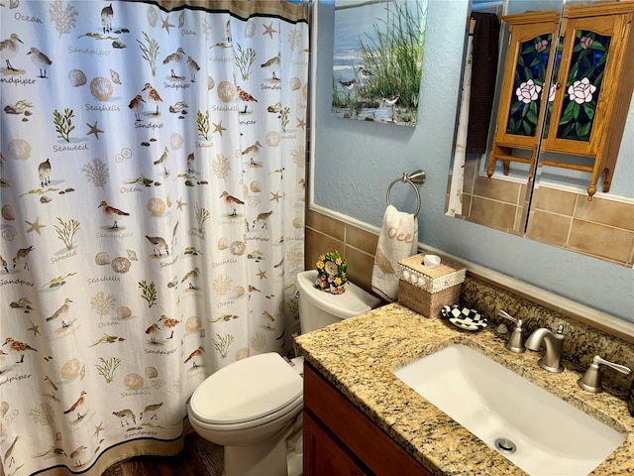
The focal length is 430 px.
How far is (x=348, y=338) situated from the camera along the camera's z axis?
1.20m

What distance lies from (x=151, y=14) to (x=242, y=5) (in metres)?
0.33

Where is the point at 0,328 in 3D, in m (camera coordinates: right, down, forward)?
(-1.06, 0.30, 1.46)

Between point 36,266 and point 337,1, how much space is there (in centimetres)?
141

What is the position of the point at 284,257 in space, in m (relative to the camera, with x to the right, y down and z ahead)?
(-0.15, 0.09, 2.02)

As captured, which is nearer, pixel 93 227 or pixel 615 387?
pixel 615 387

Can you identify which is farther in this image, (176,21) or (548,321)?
(176,21)

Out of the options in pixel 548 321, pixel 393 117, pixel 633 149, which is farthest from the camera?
pixel 393 117

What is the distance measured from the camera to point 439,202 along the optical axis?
1410mm

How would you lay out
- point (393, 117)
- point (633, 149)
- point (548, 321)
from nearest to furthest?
point (633, 149) → point (548, 321) → point (393, 117)

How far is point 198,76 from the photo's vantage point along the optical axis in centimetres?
155

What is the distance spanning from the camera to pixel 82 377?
1.63 meters

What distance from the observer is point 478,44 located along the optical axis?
3.98 ft

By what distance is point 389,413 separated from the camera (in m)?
0.94

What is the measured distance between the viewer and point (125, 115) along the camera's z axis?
147cm

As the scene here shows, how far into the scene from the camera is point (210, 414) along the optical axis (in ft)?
5.01

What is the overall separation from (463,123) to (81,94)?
1201 mm

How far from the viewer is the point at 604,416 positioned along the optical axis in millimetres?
945

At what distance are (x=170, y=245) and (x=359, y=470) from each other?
1.03 meters

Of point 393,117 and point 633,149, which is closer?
point 633,149

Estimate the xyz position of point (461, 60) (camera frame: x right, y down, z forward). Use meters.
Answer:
(0.42, -0.52, 1.26)

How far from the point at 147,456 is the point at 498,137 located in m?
1.91

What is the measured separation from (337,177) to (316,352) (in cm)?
87
